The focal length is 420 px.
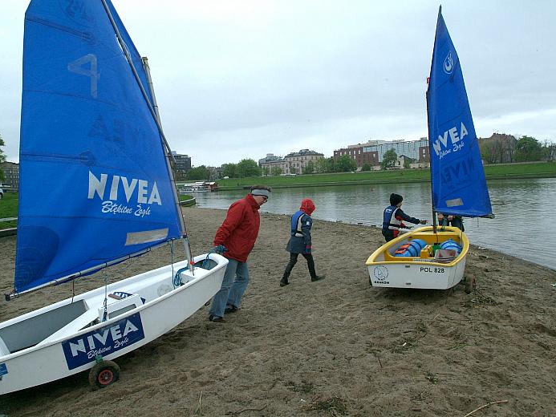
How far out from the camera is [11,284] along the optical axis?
8474 mm

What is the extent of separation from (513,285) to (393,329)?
3.53 m

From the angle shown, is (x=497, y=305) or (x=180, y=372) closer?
(x=180, y=372)

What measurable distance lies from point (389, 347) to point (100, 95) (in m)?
4.15

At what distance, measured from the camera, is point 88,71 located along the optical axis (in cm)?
432

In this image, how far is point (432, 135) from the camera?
26.3ft

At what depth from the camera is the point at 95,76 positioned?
4.37 metres

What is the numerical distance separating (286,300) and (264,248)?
18.1 feet

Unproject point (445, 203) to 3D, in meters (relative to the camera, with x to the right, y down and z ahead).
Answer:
(3.30, -0.10, 8.11)

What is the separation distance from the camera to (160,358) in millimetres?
4741

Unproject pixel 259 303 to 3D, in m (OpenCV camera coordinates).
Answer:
(-0.29, 1.52, 6.65)

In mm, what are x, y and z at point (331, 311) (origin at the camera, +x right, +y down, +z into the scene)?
(790, 1512, 6077)

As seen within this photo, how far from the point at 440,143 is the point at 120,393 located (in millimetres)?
6851

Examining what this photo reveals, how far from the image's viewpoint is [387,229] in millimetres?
7954

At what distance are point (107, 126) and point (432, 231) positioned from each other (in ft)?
22.5

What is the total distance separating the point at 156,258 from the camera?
10.9 metres

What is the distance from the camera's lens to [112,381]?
4.18m

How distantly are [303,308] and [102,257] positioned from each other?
3.07 m

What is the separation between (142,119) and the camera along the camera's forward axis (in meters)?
4.80

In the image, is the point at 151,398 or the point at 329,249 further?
the point at 329,249

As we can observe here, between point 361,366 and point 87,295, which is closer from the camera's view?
point 361,366

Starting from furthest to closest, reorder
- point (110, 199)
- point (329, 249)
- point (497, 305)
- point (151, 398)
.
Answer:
point (329, 249) > point (497, 305) > point (110, 199) > point (151, 398)

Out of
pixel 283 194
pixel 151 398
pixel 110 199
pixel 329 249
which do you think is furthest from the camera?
pixel 283 194
